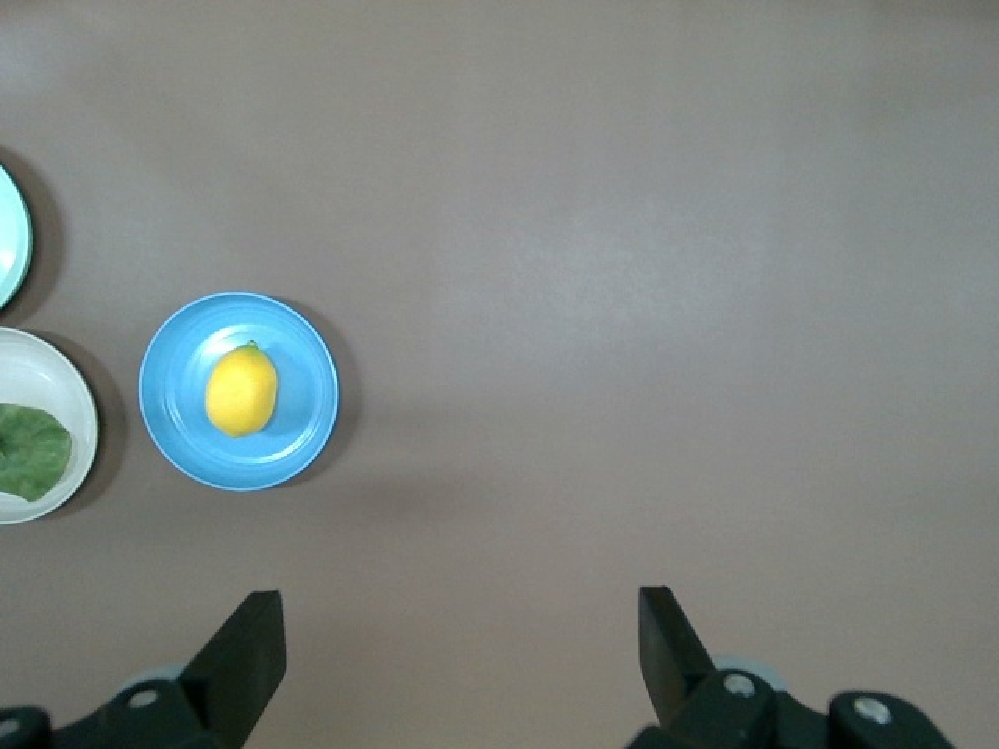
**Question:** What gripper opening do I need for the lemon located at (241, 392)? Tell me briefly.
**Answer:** Probably around 7.9 cm.

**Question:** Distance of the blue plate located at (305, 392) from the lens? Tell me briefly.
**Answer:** I'd estimate 61.8 cm.

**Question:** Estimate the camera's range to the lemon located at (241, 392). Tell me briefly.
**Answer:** Close to 56.2 cm.

